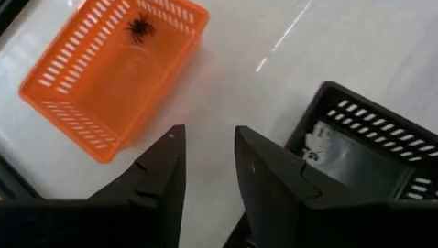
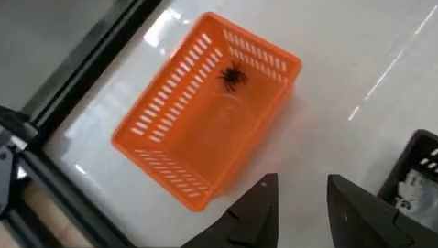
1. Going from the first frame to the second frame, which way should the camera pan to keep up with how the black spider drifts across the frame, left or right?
right
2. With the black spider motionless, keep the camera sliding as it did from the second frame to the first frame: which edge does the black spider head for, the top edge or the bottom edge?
the top edge
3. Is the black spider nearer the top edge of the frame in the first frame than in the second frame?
yes
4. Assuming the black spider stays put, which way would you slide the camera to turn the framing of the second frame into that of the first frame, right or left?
right
